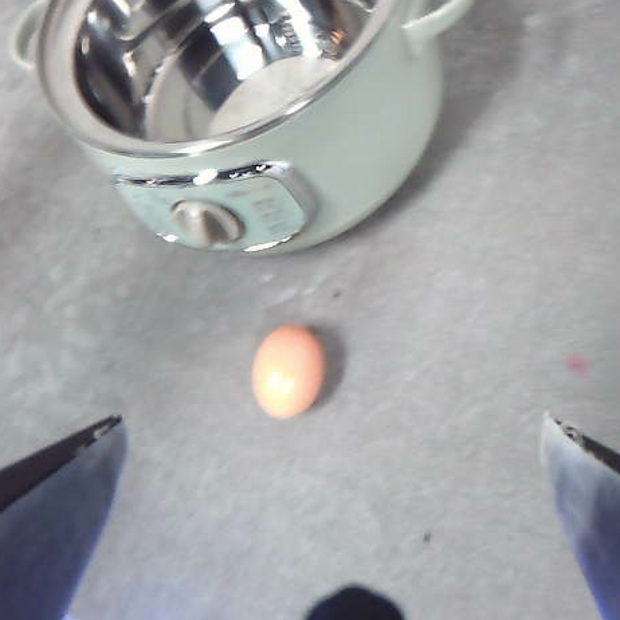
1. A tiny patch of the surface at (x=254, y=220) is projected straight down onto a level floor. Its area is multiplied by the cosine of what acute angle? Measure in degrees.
83
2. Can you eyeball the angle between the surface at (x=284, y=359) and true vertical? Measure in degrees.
80
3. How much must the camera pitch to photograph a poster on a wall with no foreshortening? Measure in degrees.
61
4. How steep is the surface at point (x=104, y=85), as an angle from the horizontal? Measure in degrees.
73
